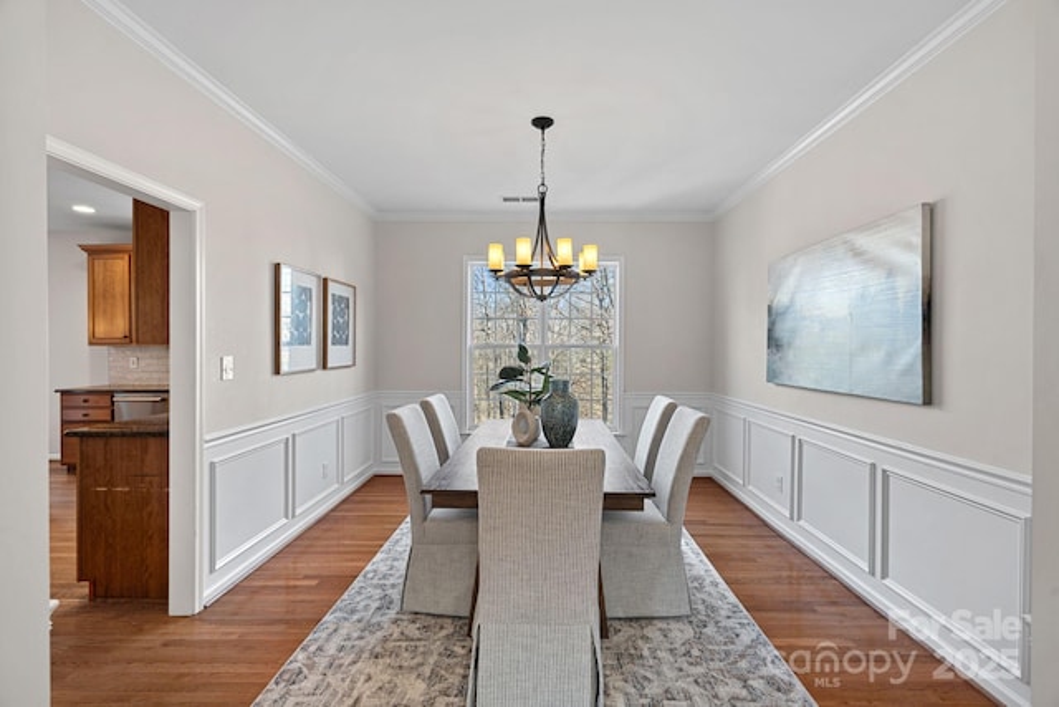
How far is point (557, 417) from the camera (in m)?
3.020
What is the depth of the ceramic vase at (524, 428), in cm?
308.2
